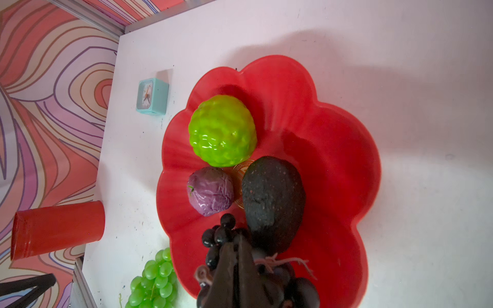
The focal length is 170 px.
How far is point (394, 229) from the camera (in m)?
0.144
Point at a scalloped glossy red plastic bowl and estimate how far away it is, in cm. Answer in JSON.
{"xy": [309, 133], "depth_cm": 16.3}
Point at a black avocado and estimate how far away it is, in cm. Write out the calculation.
Pixel: (274, 196)
Edges: (244, 209), (305, 199)
Span in pixels = sqrt((305 - 244)**2 + (209 - 199)**2) = 62 px
Physical span ~ 5.2 cm
Distance from the camera = focal length * physical span / span in pixels = 170 * 5.2 / 62 = 14.3 cm
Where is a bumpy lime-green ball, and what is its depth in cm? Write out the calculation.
Pixel: (221, 126)
Edges: (192, 146), (252, 117)
Span in pixels = sqrt((252 - 192)**2 + (146 - 117)**2) = 67 px
Physical span ~ 7.1 cm
Distance from the camera = focal length * physical span / span in pixels = 170 * 7.1 / 67 = 18.0 cm
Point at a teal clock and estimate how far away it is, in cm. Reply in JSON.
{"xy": [153, 88], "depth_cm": 33.3}
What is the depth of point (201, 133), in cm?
17.9
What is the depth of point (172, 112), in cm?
34.0
